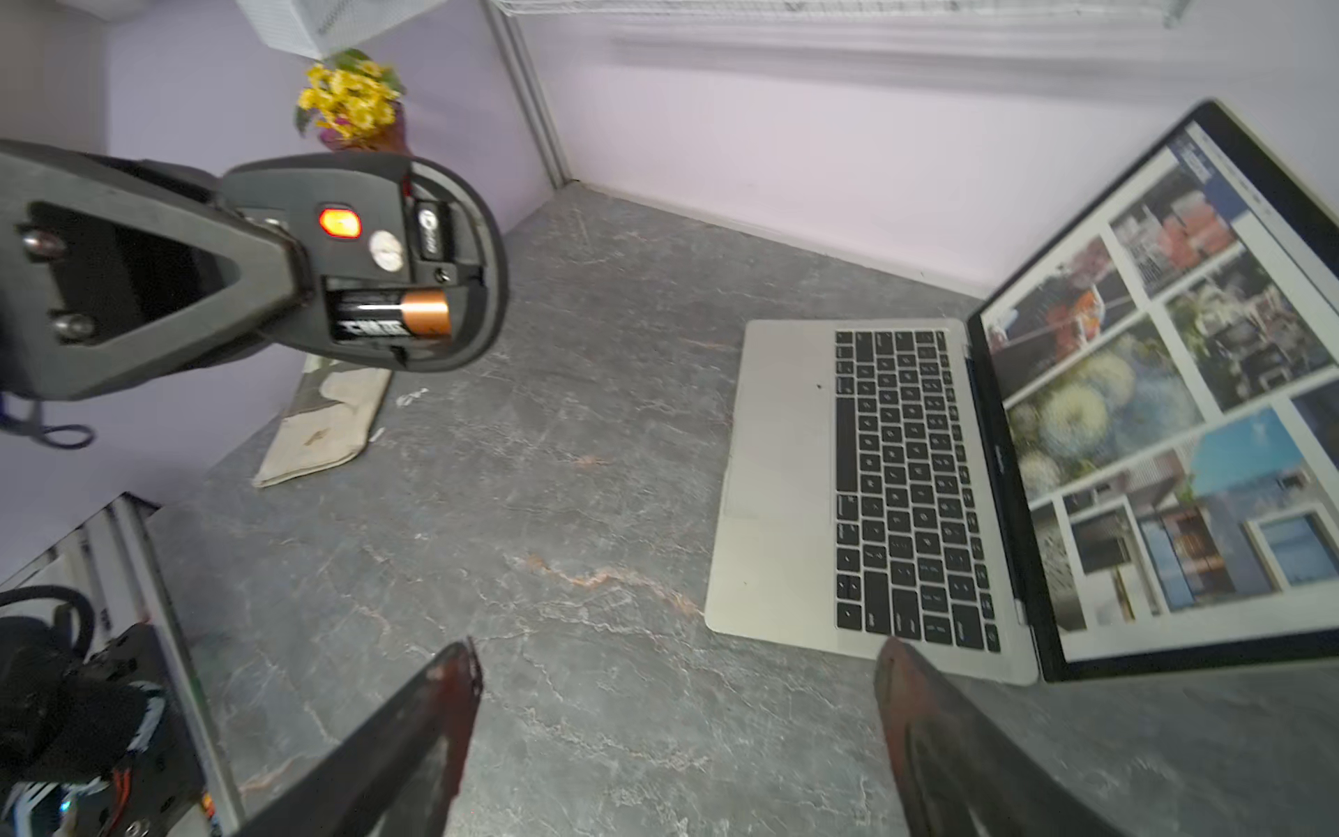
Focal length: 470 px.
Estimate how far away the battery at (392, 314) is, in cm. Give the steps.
Real span ≈ 3.6 cm
Opposite edges: (332, 314), (449, 314)
Span in the image = 449 - 332 = 117 px
Depth = focal length · real span / span in the image = 470 · 3.6 / 117 = 14.5 cm
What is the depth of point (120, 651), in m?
0.424
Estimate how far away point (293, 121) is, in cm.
55.3
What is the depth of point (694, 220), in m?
0.673
